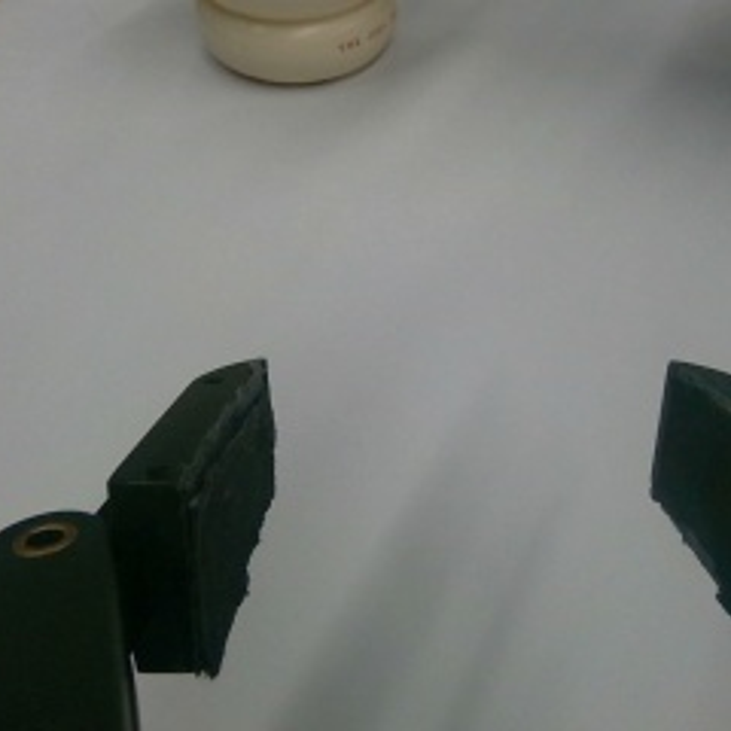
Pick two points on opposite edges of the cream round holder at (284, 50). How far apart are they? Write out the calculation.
Actual span: about 8.6 cm
Edge pixels: (208, 42), (385, 42)
Apparent span = 385 - 208 = 177 px
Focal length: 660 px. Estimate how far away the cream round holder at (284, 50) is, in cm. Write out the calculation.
Distance = focal length * actual span / apparent span = 660 * 8.6 / 177 = 32.1 cm
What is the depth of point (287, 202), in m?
0.279
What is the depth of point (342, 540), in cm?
19.8
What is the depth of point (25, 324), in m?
0.241
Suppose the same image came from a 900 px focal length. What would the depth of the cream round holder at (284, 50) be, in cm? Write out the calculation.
Distance = focal length * actual span / apparent span = 900 * 8.6 / 177 = 43.7 cm
